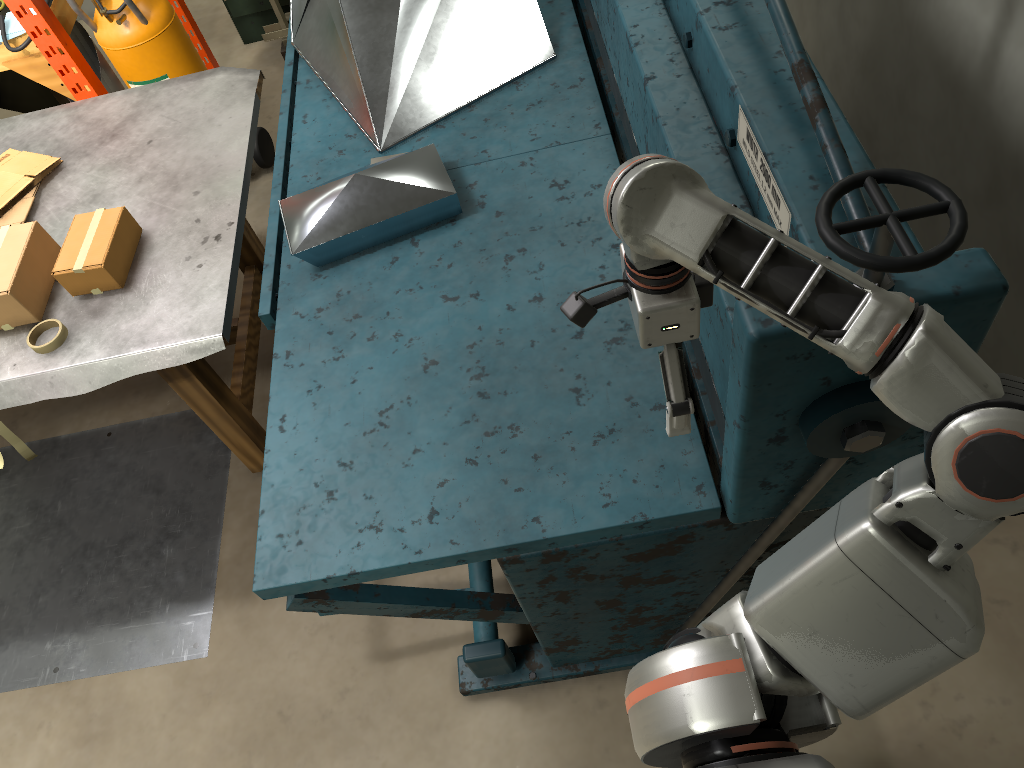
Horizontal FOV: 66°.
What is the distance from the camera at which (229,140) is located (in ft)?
7.334

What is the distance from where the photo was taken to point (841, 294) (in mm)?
634

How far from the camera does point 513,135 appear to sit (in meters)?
2.081

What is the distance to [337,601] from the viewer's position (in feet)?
5.070

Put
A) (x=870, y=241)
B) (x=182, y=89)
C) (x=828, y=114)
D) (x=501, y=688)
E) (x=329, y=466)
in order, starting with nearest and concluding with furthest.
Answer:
(x=870, y=241) < (x=828, y=114) < (x=329, y=466) < (x=501, y=688) < (x=182, y=89)

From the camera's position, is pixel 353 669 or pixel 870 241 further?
pixel 353 669

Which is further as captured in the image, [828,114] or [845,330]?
[828,114]

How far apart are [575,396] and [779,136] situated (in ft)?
2.045

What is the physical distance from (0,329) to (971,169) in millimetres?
2534

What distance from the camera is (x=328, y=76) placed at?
7.798ft

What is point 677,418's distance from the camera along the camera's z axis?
81.3cm

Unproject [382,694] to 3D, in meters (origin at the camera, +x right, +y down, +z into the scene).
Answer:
(-0.353, 0.847, 2.141)

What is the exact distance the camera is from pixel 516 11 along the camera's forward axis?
227.8cm

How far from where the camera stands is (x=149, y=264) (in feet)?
6.526

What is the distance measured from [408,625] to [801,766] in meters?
1.684

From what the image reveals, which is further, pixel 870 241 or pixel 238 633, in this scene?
pixel 238 633

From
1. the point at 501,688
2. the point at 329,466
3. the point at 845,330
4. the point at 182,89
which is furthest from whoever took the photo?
the point at 182,89

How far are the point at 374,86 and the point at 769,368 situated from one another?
1.625 meters

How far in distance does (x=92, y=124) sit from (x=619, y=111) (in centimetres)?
162.5

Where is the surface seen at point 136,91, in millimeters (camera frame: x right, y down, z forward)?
(-1186, -924, 2481)

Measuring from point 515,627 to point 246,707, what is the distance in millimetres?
783

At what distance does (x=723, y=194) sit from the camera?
4.288 ft

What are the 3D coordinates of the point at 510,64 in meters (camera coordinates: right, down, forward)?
(-0.004, -0.907, 2.229)
